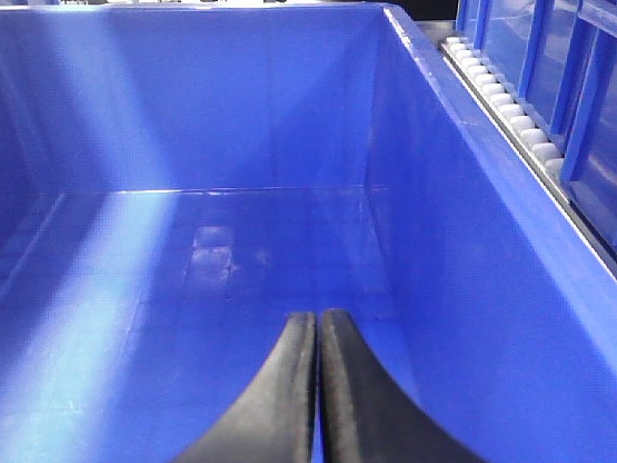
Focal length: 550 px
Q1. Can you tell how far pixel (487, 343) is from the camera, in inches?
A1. 9.1 in, roughly.

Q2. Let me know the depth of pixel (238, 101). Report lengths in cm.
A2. That's 48.6 cm.

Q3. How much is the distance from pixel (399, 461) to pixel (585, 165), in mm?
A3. Roughly 508 mm.

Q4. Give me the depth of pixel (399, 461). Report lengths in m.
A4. Somewhere near 0.066 m.

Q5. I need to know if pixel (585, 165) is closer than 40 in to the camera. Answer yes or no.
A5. yes

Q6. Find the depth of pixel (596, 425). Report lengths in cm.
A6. Depth: 15.3 cm.

